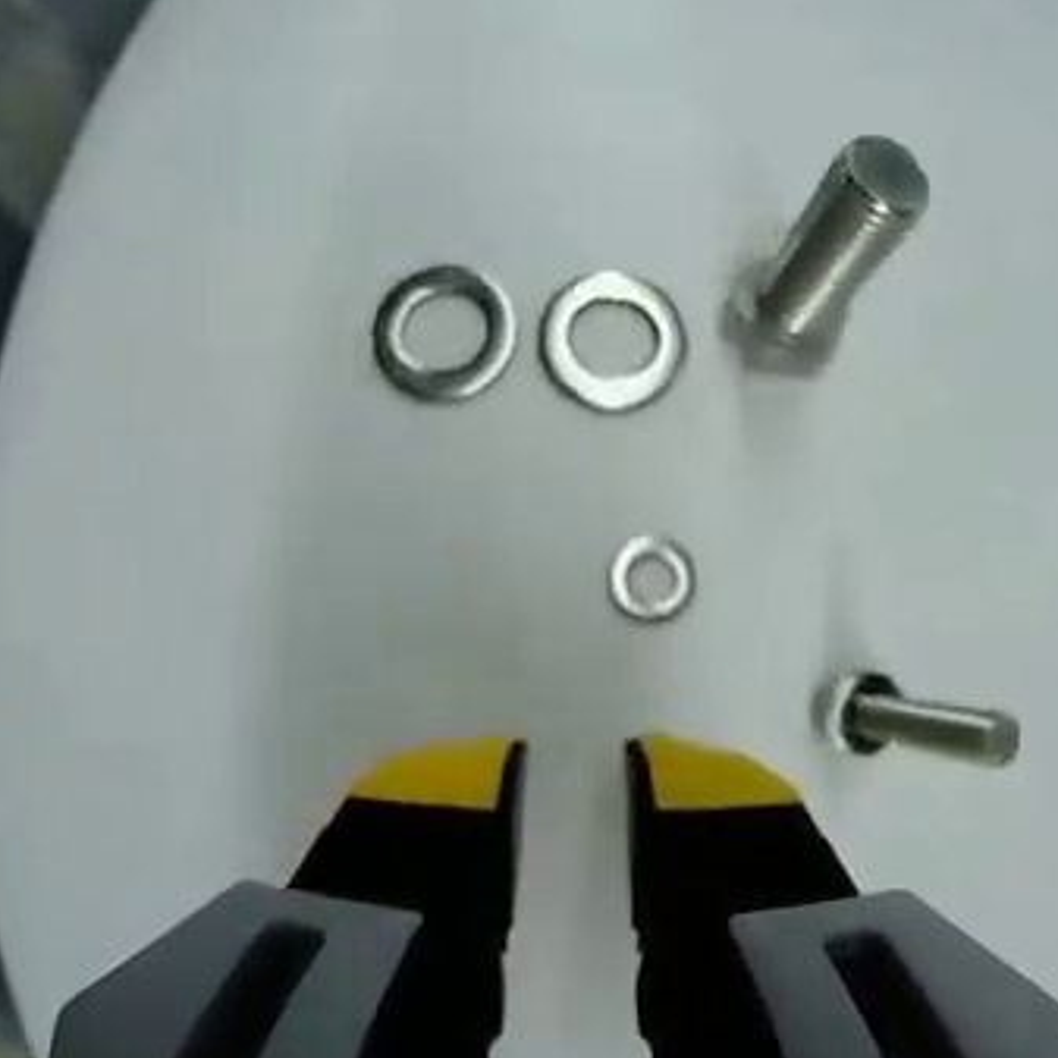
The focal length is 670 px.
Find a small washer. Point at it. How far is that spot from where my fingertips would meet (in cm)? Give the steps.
Where the fingertips would meet: at (571, 755), depth ≈ 12.5 cm
Small washer: at (441, 387), depth ≈ 15.4 cm
Forward = object depth - fingertip depth = 15.4 - 12.5 = 2.9 cm
Right of the fingertips ≈ -3.0 cm
Down from the fingertips ≈ -7.6 cm
Straight-line distance = sqrt(forward^2 + right^2 + down^2) = sqrt(2.9^2 + (-3.0)^2 + (-7.6)^2) = 8.7 cm
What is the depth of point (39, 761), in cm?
12.7
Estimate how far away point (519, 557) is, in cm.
14.6
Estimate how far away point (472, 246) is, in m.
0.166
